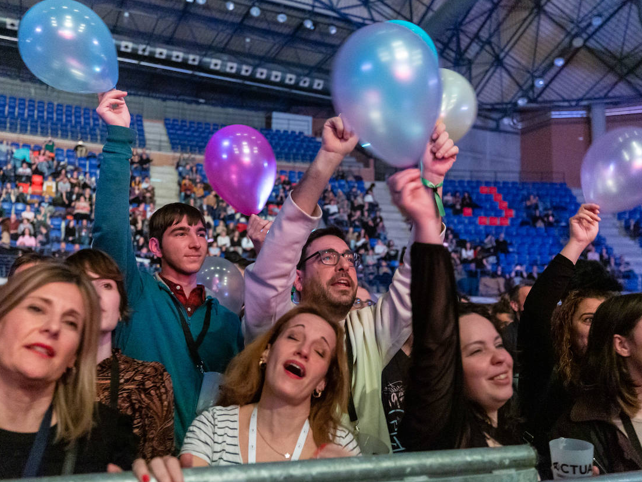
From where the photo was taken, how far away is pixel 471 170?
15851mm

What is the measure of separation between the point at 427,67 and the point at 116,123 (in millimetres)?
1105

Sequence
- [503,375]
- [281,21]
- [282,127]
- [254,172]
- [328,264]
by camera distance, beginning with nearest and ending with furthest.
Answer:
[503,375] < [328,264] < [254,172] < [281,21] < [282,127]

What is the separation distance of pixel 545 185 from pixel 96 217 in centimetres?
1452

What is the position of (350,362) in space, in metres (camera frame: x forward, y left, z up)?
(1.71, -0.09, -0.35)

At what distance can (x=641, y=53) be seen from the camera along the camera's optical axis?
14.3 metres

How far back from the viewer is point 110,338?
171 cm

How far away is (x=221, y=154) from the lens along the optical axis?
261cm

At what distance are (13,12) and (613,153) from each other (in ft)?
46.3

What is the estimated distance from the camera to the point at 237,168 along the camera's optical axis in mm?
2555

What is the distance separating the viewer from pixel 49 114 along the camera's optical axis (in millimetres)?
12924

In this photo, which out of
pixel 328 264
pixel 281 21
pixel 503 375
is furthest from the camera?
pixel 281 21

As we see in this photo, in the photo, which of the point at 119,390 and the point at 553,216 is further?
the point at 553,216

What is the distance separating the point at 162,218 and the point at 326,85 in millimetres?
14070

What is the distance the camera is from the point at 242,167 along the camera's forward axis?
2542mm

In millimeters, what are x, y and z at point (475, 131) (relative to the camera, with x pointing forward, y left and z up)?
(16804, -4414, 3137)

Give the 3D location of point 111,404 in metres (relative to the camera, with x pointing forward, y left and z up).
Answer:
(1.51, 0.55, -0.43)

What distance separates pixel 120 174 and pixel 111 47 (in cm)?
70

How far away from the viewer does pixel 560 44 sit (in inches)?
579

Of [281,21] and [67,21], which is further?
[281,21]

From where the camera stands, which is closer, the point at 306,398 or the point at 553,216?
the point at 306,398

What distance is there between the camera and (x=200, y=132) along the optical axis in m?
14.6

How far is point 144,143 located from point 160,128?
141 centimetres
